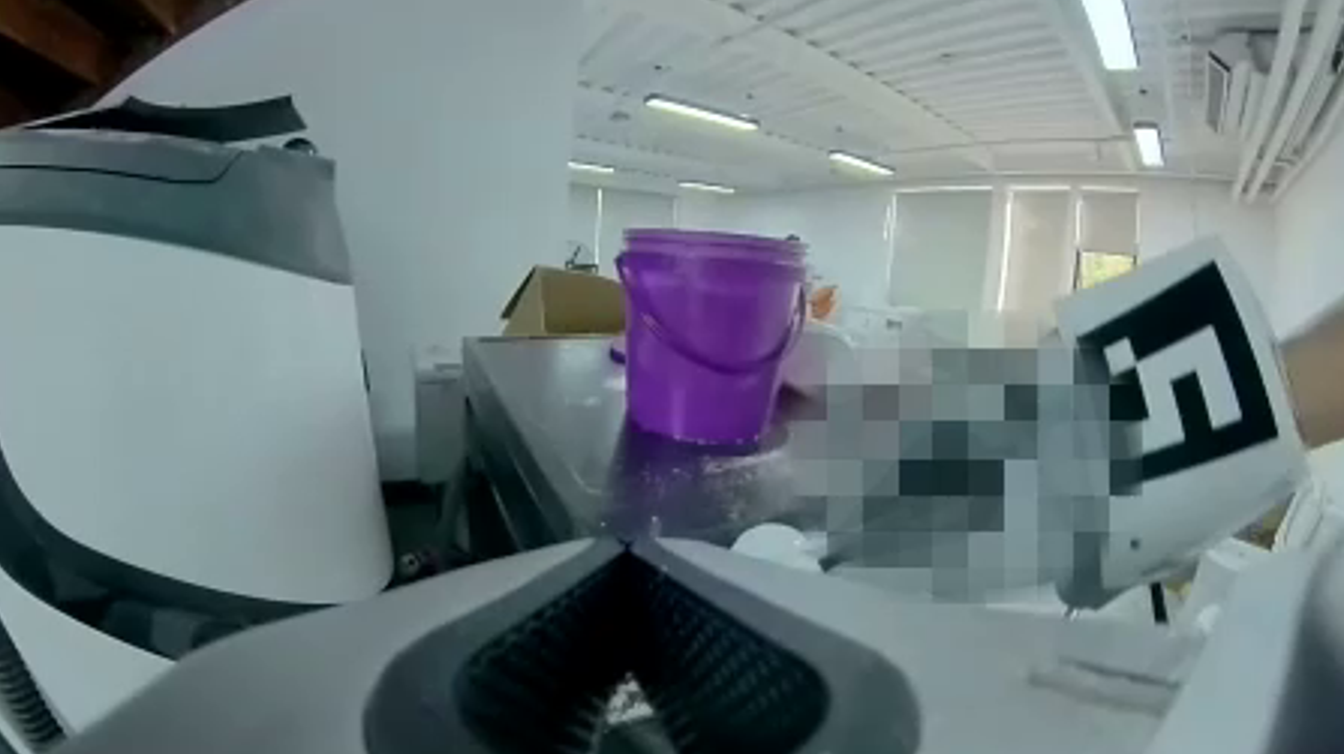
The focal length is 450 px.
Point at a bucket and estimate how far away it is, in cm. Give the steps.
Location: (705, 334)
Edges: (626, 340), (798, 340)
Span in the image = 798 - 626 = 172 px
True span ~ 14.0 cm
Depth = focal length * true span / span in the image = 450 * 14.0 / 172 = 36.6 cm
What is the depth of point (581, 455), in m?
0.314
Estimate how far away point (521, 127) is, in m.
1.522
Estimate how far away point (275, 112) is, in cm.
37.1
